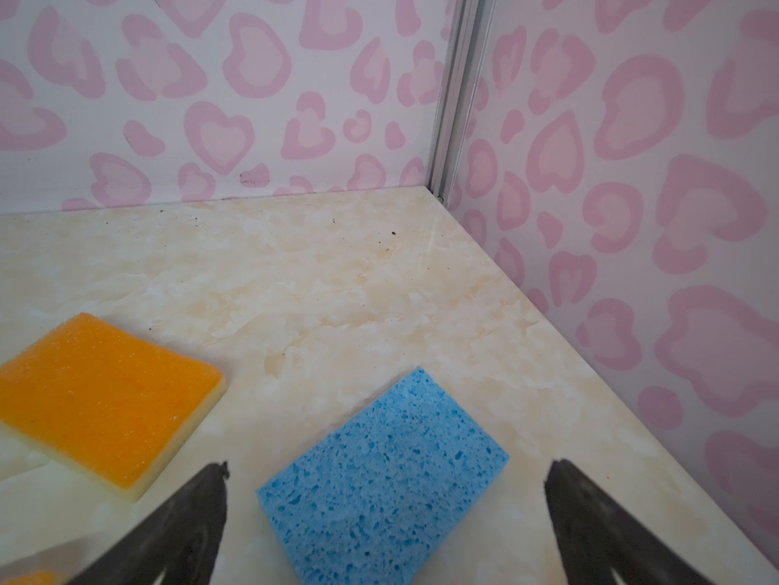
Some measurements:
1. If the orange sponge @ (102, 397) were nudged toward the picture's centre line, which way would it travel, right or left?
right
2. Excluding the object nearer the left edge of the view, which one remains, the orange sponge @ (102, 397) or the blue sponge @ (371, 498)?
the blue sponge
3. If the image is covered over from the bottom upward, is the orange sponge @ (102, 397) hidden before the blue sponge @ (371, 498)?
no
4. If this photo were flipped upside down, would the orange sponge @ (102, 397) appear above the blue sponge @ (371, 498)?
no
